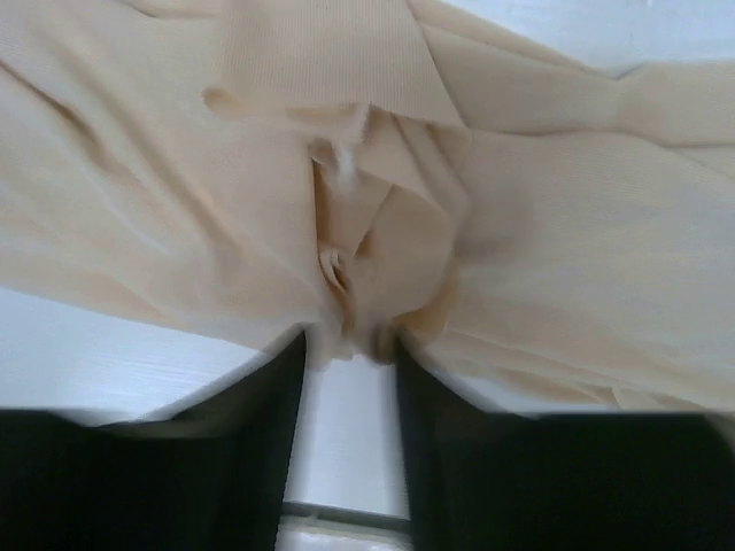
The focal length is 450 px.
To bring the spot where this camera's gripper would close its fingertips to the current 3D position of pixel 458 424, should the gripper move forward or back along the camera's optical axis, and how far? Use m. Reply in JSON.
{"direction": "back", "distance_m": 0.079}

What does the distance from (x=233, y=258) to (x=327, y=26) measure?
0.322 ft

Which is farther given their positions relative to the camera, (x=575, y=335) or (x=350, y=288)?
(x=575, y=335)

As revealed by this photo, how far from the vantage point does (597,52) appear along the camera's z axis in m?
0.152

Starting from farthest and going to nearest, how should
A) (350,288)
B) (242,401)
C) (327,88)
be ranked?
(350,288), (327,88), (242,401)

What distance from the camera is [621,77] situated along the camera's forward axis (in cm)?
15.3

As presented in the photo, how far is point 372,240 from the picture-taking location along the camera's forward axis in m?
0.180

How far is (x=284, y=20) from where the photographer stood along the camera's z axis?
5.81 inches

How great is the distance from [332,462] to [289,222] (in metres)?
0.196

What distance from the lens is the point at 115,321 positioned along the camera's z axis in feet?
0.842

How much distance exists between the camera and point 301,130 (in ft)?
0.532

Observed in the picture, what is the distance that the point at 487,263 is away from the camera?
0.616 ft

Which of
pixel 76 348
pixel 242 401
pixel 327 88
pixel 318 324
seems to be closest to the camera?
pixel 242 401

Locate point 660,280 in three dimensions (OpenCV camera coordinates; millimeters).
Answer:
(131, -1, 199)

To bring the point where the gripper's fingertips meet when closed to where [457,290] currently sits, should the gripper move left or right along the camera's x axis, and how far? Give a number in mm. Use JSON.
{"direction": "right", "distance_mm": 45}

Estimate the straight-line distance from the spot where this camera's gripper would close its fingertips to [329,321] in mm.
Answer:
62

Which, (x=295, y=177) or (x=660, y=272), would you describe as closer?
(x=295, y=177)

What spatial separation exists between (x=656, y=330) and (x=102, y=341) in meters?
0.303

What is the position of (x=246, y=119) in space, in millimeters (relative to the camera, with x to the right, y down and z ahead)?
(-45, -60, 164)

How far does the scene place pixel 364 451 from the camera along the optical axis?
0.296 metres

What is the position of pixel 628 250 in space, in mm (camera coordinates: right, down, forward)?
(112, -14, 191)

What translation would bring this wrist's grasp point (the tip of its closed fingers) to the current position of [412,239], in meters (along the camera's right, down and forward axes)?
(0.024, -0.034, 0.028)

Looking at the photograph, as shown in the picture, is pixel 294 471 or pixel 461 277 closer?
pixel 461 277

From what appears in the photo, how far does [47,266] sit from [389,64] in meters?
0.193

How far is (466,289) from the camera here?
196mm

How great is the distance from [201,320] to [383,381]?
10.4 centimetres

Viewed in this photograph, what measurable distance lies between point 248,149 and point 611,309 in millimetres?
176
